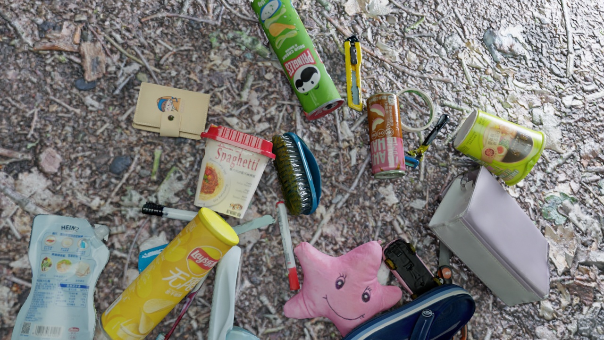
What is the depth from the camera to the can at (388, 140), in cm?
76.7
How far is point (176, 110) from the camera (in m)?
0.707
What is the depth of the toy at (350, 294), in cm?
68.2
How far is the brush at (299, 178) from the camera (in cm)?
72.5
